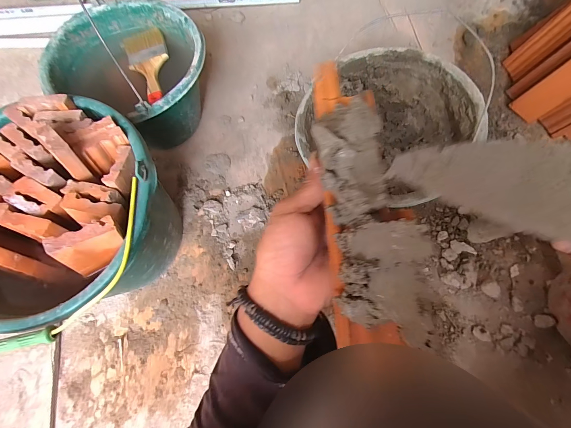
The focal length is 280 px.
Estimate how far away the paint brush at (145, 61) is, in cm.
52.2
